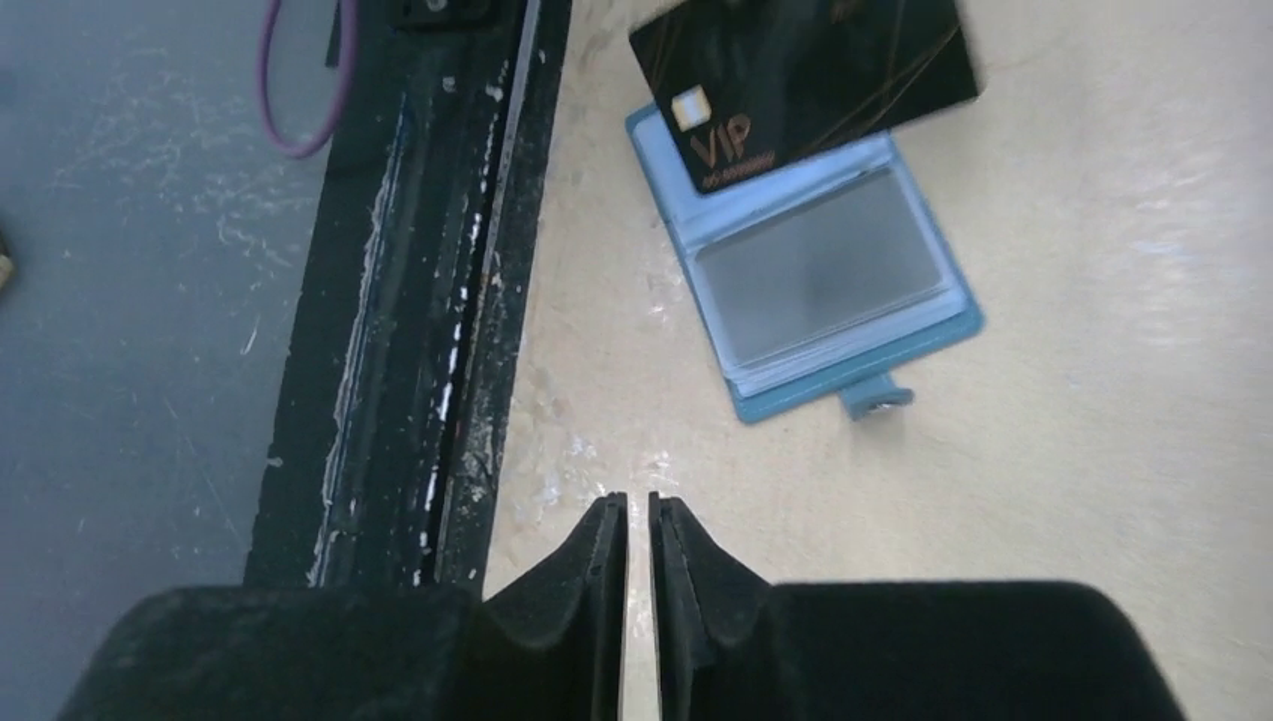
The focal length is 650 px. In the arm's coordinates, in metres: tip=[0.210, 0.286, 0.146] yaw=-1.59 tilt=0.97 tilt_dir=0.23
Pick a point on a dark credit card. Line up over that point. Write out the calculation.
Dark credit card: at (784, 75)
Going straight down, the gripper lands at: (749, 512)
Offset right in the picture ≈ 0.036 m
Offset up in the picture ≈ 0.117 m
Picture right, in the arm's axes = (cos(yaw), sin(yaw)) = (cos(-1.59), sin(-1.59)) = (-0.019, -1.000)
Picture up, in the arm's axes = (-sin(yaw), cos(yaw)) = (1.000, -0.019)
Move = offset right × picture right + offset up × picture up = 0.036 × (-0.019, -1.000) + 0.117 × (1.000, -0.019) = (0.116, -0.038) m
New position = tip + move = (0.210, 0.286) + (0.116, -0.038) = (0.326, 0.248) m
Distance to move = √(0.116² + (-0.038)²) = 0.122 m
Lined up already (within 0.02 m)? 0.122 ≥ 0.02, so no
